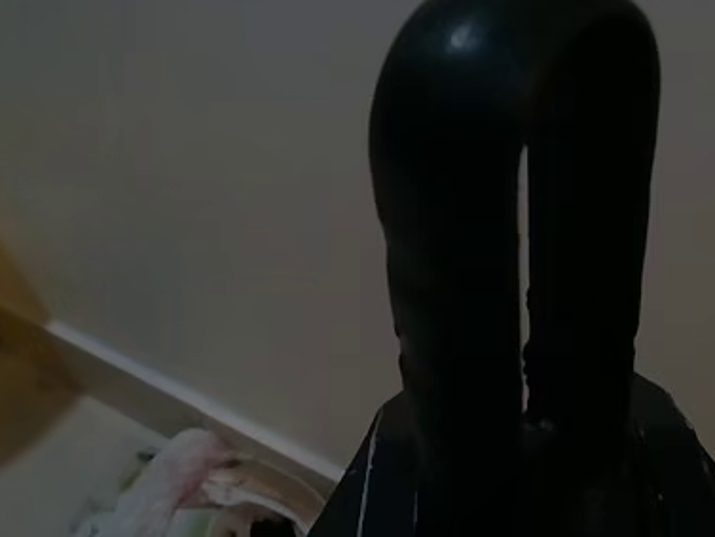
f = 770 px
Estimate the camera's range to the point at (414, 338). [inches] 2.4
The point at (148, 367): more than 59 in from the lens or not? no
What depth would a depth sensor at the camera report for the point at (69, 363)? [inches] 30.3
Taking depth into account, what's the distance between the point at (148, 367) and the point at (414, 338)? [inches] 26.1
Of the point at (116, 498) and the point at (399, 291), which lies nearer to the camera? point at (399, 291)
what depth is the point at (14, 351) at
[inches] 32.4
